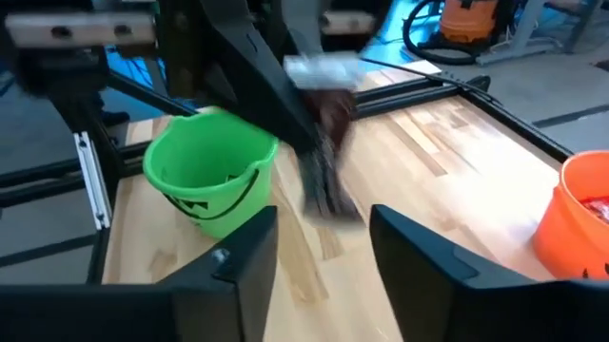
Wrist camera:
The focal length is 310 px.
The point at [413, 55] appears at a camera distance of 287.2cm.
The point at [188, 179] appears at a camera distance of 44.8cm.
The point at [256, 90] appears at a camera distance of 11.2cm.
The point at [18, 55] appears at a camera distance of 11.3cm.
